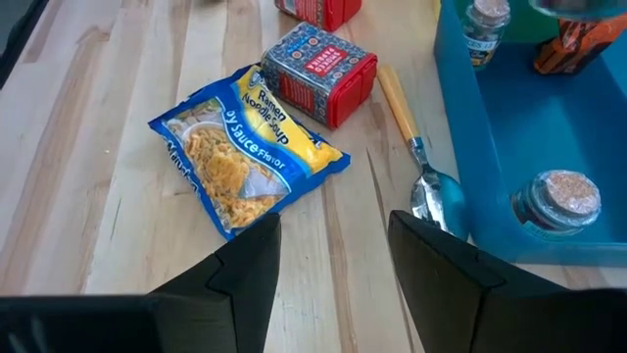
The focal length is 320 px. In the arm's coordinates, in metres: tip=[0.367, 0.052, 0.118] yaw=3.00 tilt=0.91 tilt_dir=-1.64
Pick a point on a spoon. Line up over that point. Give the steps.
Spoon: pixel (438, 205)
Spot straight below the gripper: (345, 300)
Error right in the picture: about 0.073 m
Error up in the picture: about 0.067 m
Picture right, in the arm's axes = (cos(yaw), sin(yaw)) = (cos(3.00), sin(3.00)) = (-0.990, 0.141)
Picture up, in the arm's axes = (-sin(yaw), cos(yaw)) = (-0.141, -0.990)
Move = error right * picture right + error up * picture up = 0.073 * (-0.990, 0.141) + 0.067 * (-0.141, -0.990) = (-0.082, -0.056) m
New position = tip + move = (0.367, 0.052) + (-0.082, -0.056) = (0.285, -0.004) m
Distance to move = sqrt((-0.082)^2 + (-0.056)^2) = 0.099 m
Lined up to begin with (within 0.02 m)? 0.099 >= 0.02, so no
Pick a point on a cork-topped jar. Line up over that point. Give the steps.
Cork-topped jar: pixel (555, 204)
Spot straight below the gripper: (345, 300)
Error right in the picture: about 0.124 m
Error up in the picture: about 0.042 m
Picture right, in the arm's axes = (cos(yaw), sin(yaw)) = (cos(3.00), sin(3.00)) = (-0.990, 0.141)
Picture up, in the arm's axes = (-sin(yaw), cos(yaw)) = (-0.141, -0.990)
Move = error right * picture right + error up * picture up = 0.124 * (-0.990, 0.141) + 0.042 * (-0.141, -0.990) = (-0.129, -0.024) m
New position = tip + move = (0.367, 0.052) + (-0.129, -0.024) = (0.238, 0.028) m
Distance to move = sqrt((-0.129)^2 + (-0.024)^2) = 0.131 m
Lined up to begin with (within 0.02 m)? 0.131 >= 0.02, so no
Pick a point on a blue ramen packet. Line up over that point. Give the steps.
Blue ramen packet: pixel (253, 161)
Spot straight below the gripper: (345, 300)
Error right in the picture: about -0.063 m
Error up in the picture: about 0.091 m
Picture right, in the arm's axes = (cos(yaw), sin(yaw)) = (cos(3.00), sin(3.00)) = (-0.990, 0.141)
Picture up, in the arm's axes = (-sin(yaw), cos(yaw)) = (-0.141, -0.990)
Move = error right * picture right + error up * picture up = -0.063 * (-0.990, 0.141) + 0.091 * (-0.141, -0.990) = (0.050, -0.099) m
New position = tip + move = (0.367, 0.052) + (0.050, -0.099) = (0.417, -0.047) m
Distance to move = sqrt(0.050^2 + (-0.099)^2) = 0.111 m
Lined up to begin with (within 0.02 m)? 0.111 >= 0.02, so no
